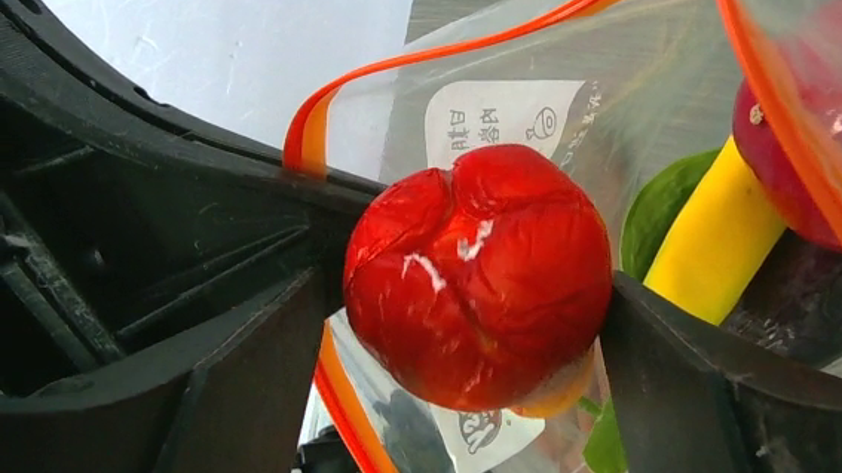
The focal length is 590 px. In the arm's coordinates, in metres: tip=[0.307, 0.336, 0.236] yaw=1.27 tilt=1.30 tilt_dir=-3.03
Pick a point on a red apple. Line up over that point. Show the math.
Red apple: pixel (477, 269)
Going straight down, the gripper lands at: (695, 297)
Gap right in the image ≈ 0.028 m, ignoring height (the point only appears left of the landing spot because of the viewpoint)
Gap up in the image ≈ -0.001 m
Image right, in the arm's axes = (cos(yaw), sin(yaw)) = (cos(1.27), sin(1.27)) = (0.296, 0.955)
Image up, in the arm's axes = (-sin(yaw), cos(yaw)) = (-0.955, 0.296)
Move = gap right × image right + gap up × image up = 0.028 × (0.296, 0.955) + (-0.001) × (-0.955, 0.296) = (0.009, 0.026) m
New position = tip + move = (0.307, 0.336) + (0.009, 0.026) = (0.316, 0.362) m
Distance to move = √(0.009² + 0.026²) = 0.028 m
Lined up to begin with (within 0.02 m)? 0.028 ≥ 0.02, so no
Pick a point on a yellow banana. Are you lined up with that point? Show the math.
Yellow banana: pixel (720, 239)
Going straight down, the gripper lands at: (695, 297)
Gap right in the image ≈ 0.009 m
Gap up in the image ≈ 0.019 m
Image right, in the arm's axes = (cos(yaw), sin(yaw)) = (cos(1.27), sin(1.27)) = (0.296, 0.955)
Image up, in the arm's axes = (-sin(yaw), cos(yaw)) = (-0.955, 0.296)
Move = gap right × image right + gap up × image up = 0.009 × (0.296, 0.955) + 0.019 × (-0.955, 0.296) = (-0.015, 0.014) m
New position = tip + move = (0.307, 0.336) + (-0.015, 0.014) = (0.292, 0.350) m
Distance to move = √((-0.015)² + 0.014²) = 0.021 m
Lined up (within 0.02 m)? 0.021 ≥ 0.02, so no
